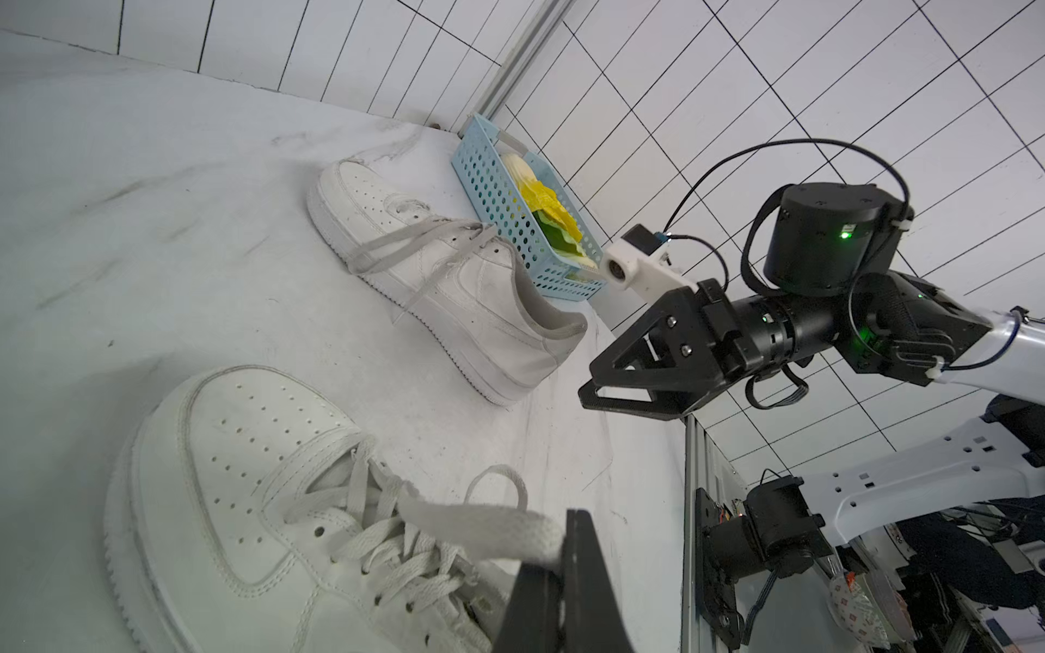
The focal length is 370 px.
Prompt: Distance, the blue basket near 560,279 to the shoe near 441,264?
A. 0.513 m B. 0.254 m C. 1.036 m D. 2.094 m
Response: B

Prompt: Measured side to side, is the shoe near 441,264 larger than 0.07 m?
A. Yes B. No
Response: A

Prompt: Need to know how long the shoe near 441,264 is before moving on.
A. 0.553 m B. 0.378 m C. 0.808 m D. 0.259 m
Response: D

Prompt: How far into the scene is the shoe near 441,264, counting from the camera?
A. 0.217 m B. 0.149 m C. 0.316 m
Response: C

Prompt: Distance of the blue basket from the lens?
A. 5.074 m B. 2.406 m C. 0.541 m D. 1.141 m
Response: C

